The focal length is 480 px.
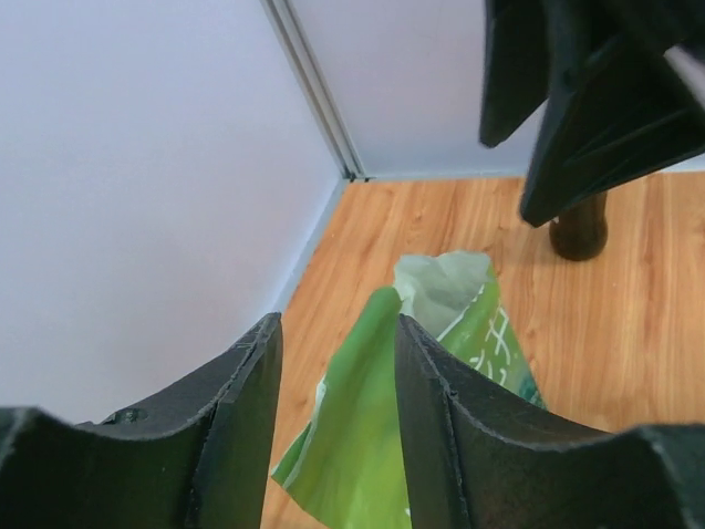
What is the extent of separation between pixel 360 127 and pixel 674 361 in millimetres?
567

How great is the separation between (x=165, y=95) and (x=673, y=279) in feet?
1.957

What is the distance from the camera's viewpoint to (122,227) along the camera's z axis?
0.496 metres

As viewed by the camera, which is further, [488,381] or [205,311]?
[205,311]

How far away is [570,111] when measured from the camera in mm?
174

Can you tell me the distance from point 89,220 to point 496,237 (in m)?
0.487

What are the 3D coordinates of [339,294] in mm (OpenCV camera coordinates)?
(-19, 43, 677)

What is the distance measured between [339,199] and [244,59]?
0.919ft

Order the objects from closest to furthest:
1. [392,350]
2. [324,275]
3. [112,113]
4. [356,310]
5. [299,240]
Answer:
[392,350], [112,113], [356,310], [324,275], [299,240]

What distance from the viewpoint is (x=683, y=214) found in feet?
1.867

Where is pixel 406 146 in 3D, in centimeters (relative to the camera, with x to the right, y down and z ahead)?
(9.2, -20.1, 82.0)

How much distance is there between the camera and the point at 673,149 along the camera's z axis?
0.189 meters

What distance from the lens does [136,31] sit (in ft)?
1.647

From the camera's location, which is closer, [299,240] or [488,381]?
[488,381]

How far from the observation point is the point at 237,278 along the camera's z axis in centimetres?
65.3

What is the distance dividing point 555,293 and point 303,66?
0.492m

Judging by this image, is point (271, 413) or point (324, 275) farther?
point (324, 275)

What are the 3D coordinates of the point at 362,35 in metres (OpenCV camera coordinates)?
(0.014, -0.327, 0.686)

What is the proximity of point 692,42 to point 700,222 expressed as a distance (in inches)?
18.70

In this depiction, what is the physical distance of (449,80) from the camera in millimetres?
699

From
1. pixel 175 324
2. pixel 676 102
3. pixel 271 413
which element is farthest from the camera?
pixel 175 324

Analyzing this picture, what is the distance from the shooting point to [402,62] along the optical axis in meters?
0.698

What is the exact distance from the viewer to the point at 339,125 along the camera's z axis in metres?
0.817
